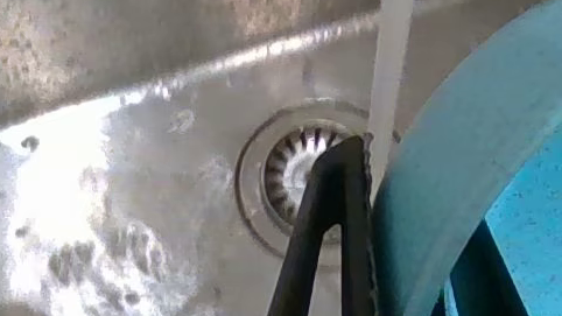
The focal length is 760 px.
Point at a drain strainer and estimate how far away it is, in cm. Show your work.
Position in the image: (318, 124)
Edges: (248, 224), (329, 101)
Apparent size = √((329 − 248)² + (224 − 101)²) = 147 px
Actual size ≈ 10.1 cm
Distance = focal length × actual size ÷ apparent size = 760 × 10.1 ÷ 147 = 52.2 cm
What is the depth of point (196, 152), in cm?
49.4
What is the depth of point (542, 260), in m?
0.151
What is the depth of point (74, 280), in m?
0.460
